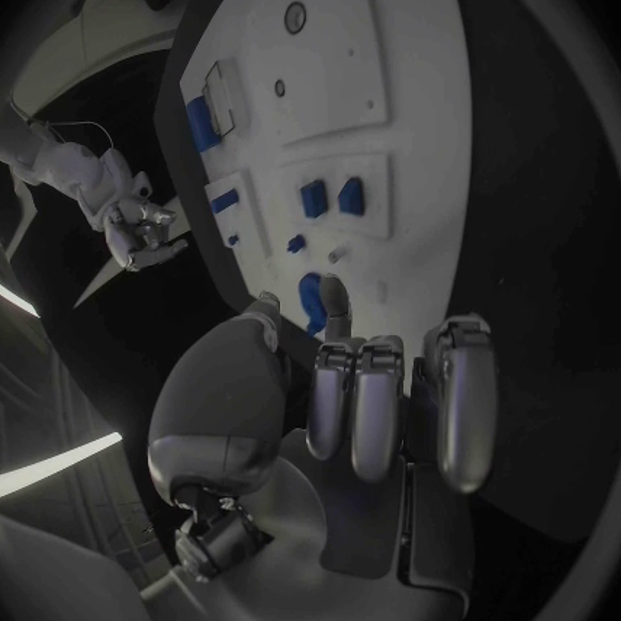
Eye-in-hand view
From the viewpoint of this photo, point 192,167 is 0.36 meters away.
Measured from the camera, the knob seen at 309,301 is 0.24 meters away.
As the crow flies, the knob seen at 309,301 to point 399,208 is 0.14 meters.
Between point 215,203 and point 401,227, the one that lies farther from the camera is point 215,203.
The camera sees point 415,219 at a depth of 0.13 meters.
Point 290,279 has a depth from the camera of 0.29 meters.
